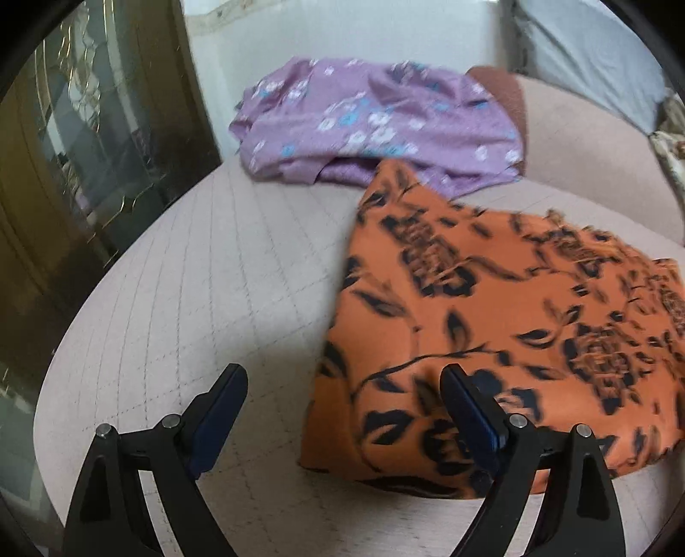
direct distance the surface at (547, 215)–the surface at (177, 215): 20.9 in
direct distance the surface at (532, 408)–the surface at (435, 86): 19.0 in
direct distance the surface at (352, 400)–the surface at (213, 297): 6.6 in
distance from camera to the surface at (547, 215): 8.7 in
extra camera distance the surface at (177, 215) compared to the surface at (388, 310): 8.9 in
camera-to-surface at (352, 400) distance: 4.2 in
